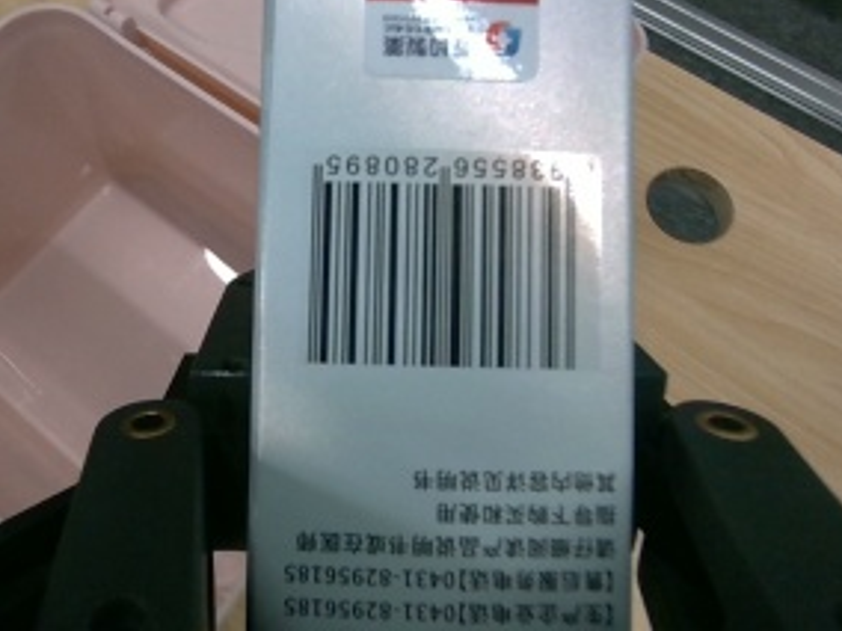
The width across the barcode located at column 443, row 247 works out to 1 inch.
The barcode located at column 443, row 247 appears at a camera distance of 3 inches.
